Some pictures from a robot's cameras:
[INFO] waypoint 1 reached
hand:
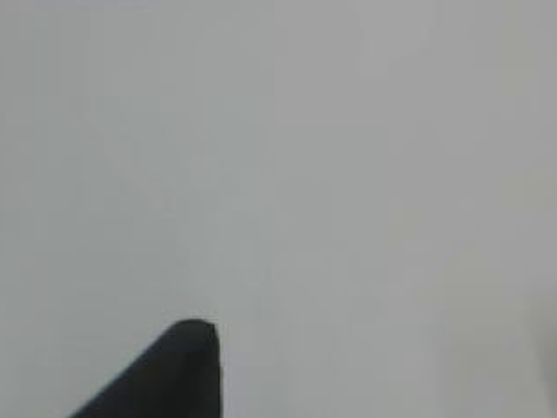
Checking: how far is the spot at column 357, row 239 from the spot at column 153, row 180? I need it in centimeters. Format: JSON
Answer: {"estimate_cm": 12.9}
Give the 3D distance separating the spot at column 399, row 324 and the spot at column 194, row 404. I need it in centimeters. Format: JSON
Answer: {"estimate_cm": 34.8}
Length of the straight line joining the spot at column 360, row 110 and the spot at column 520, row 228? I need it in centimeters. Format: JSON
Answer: {"estimate_cm": 13.3}
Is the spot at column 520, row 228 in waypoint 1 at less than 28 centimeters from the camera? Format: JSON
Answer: {"estimate": false}
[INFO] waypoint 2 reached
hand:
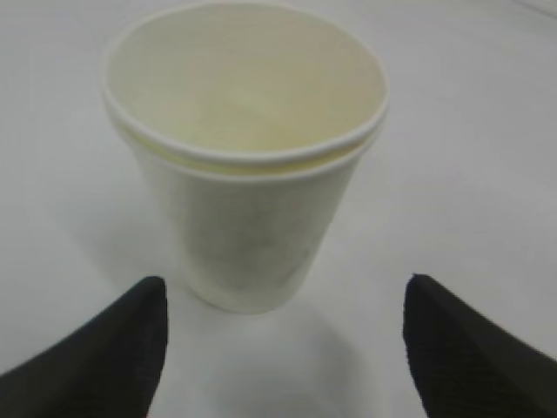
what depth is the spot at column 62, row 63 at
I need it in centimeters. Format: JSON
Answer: {"estimate_cm": 25.0}
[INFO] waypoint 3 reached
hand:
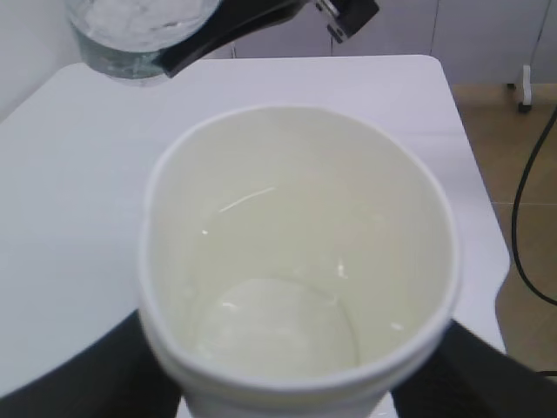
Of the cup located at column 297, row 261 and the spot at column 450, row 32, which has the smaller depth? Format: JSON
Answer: {"estimate": "cup located at column 297, row 261"}
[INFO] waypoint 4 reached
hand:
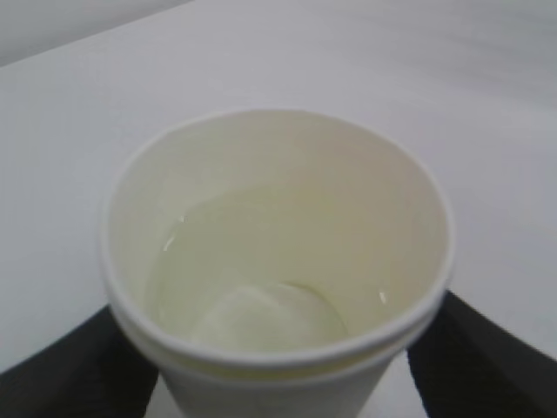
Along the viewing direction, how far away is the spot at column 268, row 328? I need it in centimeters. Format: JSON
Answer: {"estimate_cm": 15.2}
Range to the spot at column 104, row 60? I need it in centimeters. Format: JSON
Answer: {"estimate_cm": 36.1}
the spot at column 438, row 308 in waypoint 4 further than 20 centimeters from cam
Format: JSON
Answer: {"estimate": false}
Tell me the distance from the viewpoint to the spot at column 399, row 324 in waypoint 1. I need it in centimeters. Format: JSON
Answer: {"estimate_cm": 44.6}
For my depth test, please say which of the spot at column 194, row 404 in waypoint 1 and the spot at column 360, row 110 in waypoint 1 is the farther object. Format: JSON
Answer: {"estimate": "spot at column 360, row 110 in waypoint 1"}
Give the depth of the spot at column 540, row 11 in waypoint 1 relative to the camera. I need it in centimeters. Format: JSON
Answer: {"estimate_cm": 61.1}
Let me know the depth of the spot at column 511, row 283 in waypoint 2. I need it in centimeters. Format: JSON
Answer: {"estimate_cm": 16.7}
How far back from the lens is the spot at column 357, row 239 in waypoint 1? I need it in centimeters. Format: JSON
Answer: {"estimate_cm": 48.4}
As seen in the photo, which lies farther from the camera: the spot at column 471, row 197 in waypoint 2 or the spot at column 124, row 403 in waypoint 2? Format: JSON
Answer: {"estimate": "spot at column 471, row 197 in waypoint 2"}
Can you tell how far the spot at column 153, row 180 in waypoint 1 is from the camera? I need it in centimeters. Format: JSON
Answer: {"estimate_cm": 52.6}
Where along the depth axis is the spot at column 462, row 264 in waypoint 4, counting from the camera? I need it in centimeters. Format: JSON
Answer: {"estimate_cm": 19.8}
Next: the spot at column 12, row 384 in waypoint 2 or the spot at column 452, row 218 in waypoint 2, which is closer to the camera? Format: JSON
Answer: {"estimate": "spot at column 12, row 384 in waypoint 2"}
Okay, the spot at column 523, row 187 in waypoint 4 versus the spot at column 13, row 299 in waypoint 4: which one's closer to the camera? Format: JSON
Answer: {"estimate": "spot at column 13, row 299 in waypoint 4"}
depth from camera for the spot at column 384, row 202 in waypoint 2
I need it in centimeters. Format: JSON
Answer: {"estimate_cm": 19.2}
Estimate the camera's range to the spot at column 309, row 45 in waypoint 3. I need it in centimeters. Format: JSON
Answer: {"estimate_cm": 174.3}
